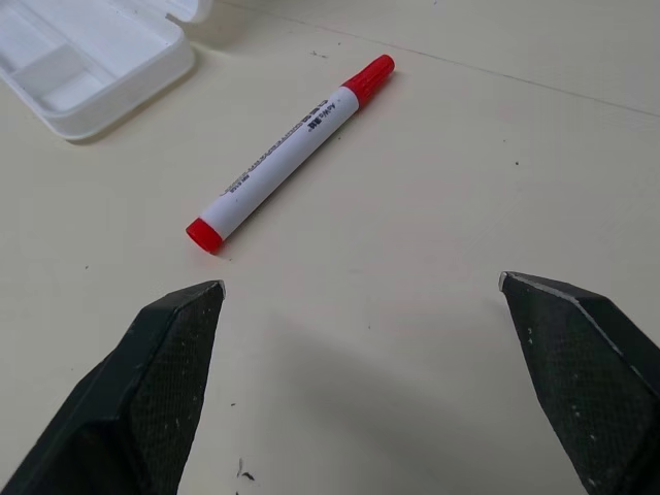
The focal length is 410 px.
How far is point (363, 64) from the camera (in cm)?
22.0
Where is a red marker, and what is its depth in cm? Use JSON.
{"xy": [291, 150], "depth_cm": 17.4}
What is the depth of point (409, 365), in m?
0.124
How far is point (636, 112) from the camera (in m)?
0.188
